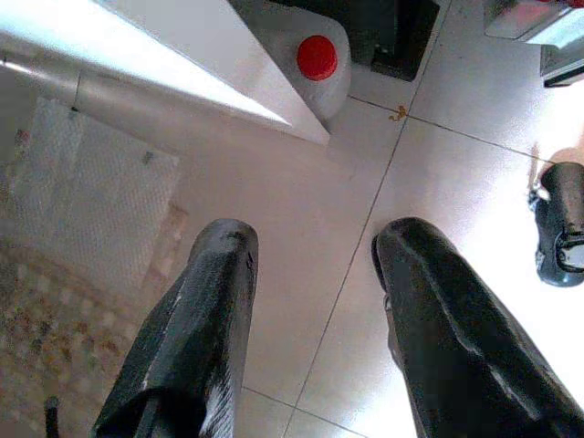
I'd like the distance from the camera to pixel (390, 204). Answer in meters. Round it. 0.64 m
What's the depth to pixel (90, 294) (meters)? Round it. 0.76 m
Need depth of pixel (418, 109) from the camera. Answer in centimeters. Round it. 61 cm
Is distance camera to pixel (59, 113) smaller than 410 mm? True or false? false
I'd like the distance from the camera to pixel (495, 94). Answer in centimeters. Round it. 59 cm
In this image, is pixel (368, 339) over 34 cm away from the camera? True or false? true
